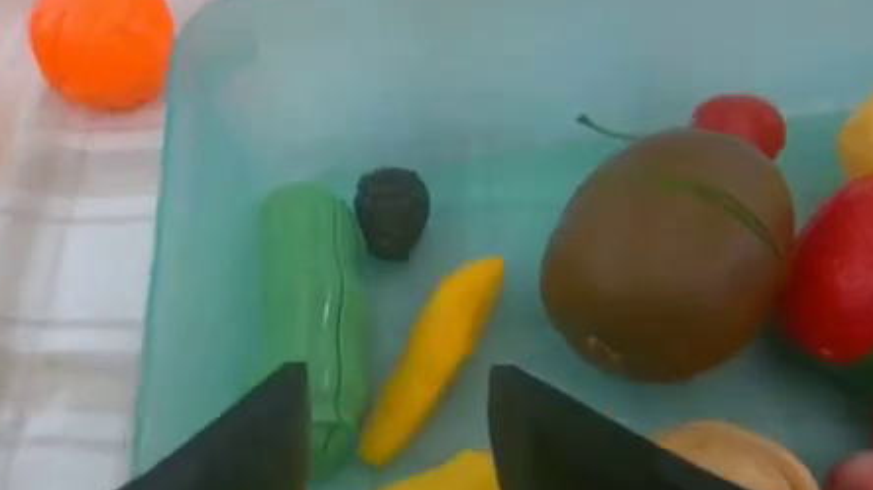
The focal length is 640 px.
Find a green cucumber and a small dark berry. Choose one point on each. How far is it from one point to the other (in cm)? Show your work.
Green cucumber: pixel (309, 231), depth ≈ 17.8 cm
Small dark berry: pixel (392, 197), depth ≈ 18.5 cm
Gap across the image ≈ 2.6 cm
Depth gap = 18.5 - 17.8 = 0.7 cm
Total distance = √(gap across the image² + depth gap²) = √(2.6² + 0.7²) = 2.7 cm
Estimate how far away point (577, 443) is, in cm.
7.7
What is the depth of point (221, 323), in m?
0.161
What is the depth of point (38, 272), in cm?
21.5
